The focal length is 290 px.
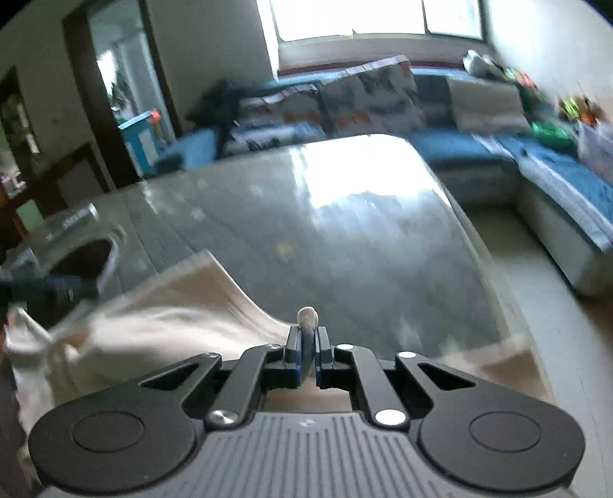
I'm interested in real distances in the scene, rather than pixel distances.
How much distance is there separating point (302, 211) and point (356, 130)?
56.03 inches

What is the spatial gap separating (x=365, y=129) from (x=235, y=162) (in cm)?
125.6

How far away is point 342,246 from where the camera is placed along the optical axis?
29.9 cm

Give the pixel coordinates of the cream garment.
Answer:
[161, 326]

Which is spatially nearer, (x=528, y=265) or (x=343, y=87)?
(x=528, y=265)

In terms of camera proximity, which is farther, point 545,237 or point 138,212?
point 545,237

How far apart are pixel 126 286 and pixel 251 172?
0.299 m

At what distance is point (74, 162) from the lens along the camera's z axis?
5.711 feet

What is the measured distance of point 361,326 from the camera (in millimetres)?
223

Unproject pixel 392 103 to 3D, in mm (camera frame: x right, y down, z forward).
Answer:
(528, -1007, 1492)

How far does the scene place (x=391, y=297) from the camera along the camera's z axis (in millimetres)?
238

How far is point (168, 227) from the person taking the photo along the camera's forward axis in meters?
0.405

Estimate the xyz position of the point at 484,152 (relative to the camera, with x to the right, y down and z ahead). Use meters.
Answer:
(0.938, -0.601, 1.195)

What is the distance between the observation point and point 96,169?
192.1 centimetres

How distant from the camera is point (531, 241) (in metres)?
1.123

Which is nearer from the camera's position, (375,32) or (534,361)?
(534,361)

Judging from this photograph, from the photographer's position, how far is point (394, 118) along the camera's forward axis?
4.994 ft

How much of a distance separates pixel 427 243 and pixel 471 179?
125.5 centimetres
